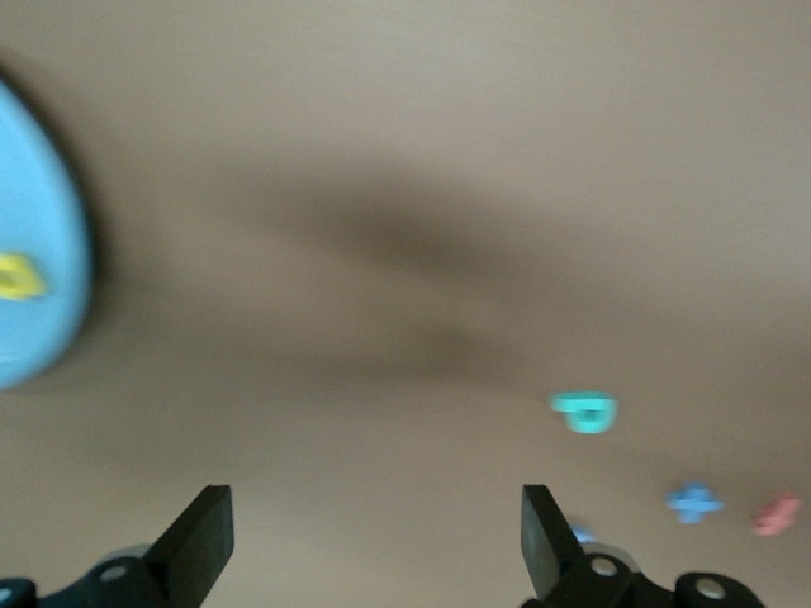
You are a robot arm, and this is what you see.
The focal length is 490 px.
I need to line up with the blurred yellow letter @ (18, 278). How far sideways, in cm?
left 19.6 centimeters
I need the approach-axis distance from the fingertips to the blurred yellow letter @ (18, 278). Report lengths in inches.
3.9 inches
